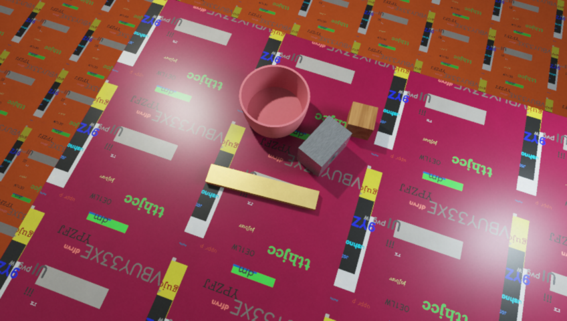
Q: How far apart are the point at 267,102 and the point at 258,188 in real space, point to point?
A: About 0.17 m
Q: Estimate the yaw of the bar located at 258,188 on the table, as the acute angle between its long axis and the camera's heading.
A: About 79 degrees
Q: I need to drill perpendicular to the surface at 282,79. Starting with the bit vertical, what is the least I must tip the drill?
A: About 82 degrees
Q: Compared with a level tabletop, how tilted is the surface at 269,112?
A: About 0 degrees
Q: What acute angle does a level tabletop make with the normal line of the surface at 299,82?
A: About 5 degrees
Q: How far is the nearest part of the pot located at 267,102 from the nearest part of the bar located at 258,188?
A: About 0.07 m
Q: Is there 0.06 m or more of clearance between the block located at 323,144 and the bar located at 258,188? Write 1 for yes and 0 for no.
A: 0
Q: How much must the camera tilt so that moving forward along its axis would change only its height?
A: About 20 degrees
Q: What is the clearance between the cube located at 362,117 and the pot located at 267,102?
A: About 0.07 m
